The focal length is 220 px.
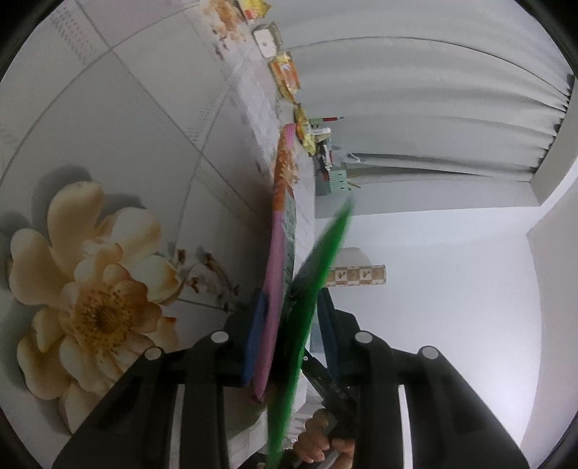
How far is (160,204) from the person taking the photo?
11.5cm

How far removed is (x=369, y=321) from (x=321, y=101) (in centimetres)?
168.5

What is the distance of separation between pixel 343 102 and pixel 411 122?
1.677ft

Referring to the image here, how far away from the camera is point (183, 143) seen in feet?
0.432

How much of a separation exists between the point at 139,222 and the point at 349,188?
60.13 inches

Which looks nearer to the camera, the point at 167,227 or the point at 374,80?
the point at 167,227

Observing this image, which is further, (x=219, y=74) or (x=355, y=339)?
(x=219, y=74)

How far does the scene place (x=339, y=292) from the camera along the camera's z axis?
189.9cm

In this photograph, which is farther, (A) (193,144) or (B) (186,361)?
(A) (193,144)

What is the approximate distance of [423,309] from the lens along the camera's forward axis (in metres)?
1.642

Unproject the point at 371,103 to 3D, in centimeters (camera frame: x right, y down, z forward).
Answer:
(39.8, -69.9, 89.4)

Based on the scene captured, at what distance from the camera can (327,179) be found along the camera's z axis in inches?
54.41

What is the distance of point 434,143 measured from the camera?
118.7 cm

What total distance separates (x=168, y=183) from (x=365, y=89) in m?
1.071

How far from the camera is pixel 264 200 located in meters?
0.269

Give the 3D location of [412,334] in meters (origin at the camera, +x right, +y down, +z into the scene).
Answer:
(1.046, 0.777, 1.602)

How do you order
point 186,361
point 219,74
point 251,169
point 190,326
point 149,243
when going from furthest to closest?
point 251,169, point 219,74, point 190,326, point 149,243, point 186,361

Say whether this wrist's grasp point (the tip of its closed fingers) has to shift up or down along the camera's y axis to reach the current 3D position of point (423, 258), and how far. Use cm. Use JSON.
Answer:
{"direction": "down", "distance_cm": 9.8}

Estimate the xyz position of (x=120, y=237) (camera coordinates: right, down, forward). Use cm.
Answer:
(-8.5, -0.3, 8.7)

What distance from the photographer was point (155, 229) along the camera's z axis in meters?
0.111

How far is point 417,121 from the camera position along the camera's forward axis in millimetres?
1056

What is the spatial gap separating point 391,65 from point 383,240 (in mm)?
1448

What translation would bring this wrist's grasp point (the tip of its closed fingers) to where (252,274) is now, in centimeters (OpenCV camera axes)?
(-4.0, -0.3, 9.6)

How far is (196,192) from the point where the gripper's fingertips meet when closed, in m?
0.101

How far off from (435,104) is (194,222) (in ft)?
4.098

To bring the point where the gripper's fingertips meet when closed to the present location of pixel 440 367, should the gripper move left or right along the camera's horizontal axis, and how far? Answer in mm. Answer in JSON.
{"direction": "right", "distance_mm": 52}

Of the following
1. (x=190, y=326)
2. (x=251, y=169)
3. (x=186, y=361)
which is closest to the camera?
(x=186, y=361)
